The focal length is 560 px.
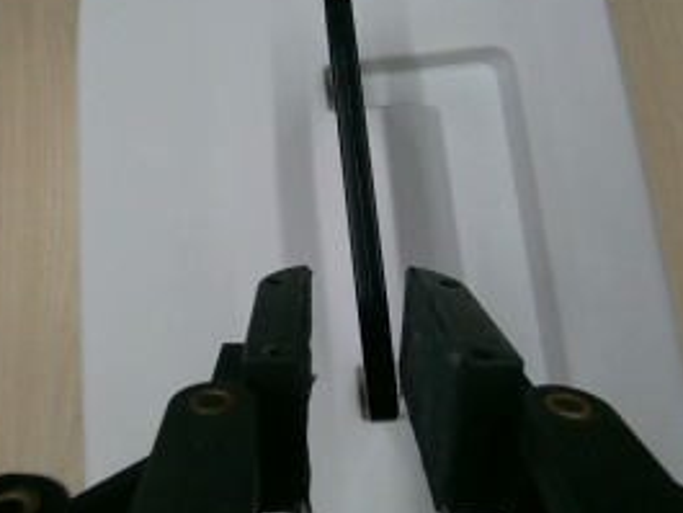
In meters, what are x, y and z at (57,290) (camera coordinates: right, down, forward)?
(-0.163, 0.019, 0.310)

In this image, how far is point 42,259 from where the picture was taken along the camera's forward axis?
1.026 feet

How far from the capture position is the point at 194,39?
191 millimetres

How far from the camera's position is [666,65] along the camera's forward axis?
33.7 cm

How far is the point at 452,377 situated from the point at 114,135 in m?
0.152

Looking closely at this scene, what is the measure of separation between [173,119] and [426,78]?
0.282ft

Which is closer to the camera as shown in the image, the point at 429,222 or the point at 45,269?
the point at 429,222

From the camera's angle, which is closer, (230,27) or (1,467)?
(230,27)

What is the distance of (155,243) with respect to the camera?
177 mm

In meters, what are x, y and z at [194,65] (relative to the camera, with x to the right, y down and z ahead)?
(-0.050, -0.065, 0.189)

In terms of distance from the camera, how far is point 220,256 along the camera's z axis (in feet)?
0.579

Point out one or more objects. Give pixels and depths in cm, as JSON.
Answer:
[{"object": "white lid", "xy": [194, 155], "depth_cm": 18.3}, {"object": "thin handle", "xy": [349, 117], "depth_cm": 14.1}]

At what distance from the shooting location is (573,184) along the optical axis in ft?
0.607

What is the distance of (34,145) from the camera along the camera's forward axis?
0.327 meters

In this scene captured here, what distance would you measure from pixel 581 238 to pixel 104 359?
0.509 feet

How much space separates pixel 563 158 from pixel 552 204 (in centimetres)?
1.6

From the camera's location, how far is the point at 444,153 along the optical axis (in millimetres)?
188

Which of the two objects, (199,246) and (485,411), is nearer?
(485,411)
